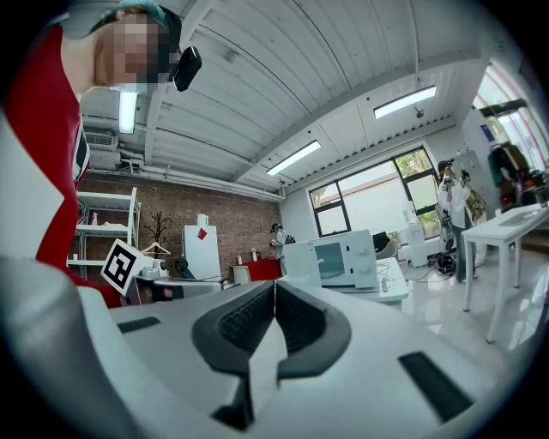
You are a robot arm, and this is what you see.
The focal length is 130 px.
From this vantage point, how far off is the spot at (x=265, y=256)? Roughly is fine.
Answer: Around 3.6 m
Determine the distance from the spot at (x=280, y=205) to the microwave at (x=348, y=255). Roughly is fine.
Answer: Around 4.1 m
the camera and the microwave at (x=348, y=255) less than 0.9 m apart? Yes or no?
Answer: Yes
If you stretched a string from the spot at (x=265, y=256) straight to the spot at (x=213, y=237), how long would it be? Roughly is fine.
Answer: Around 1.9 m
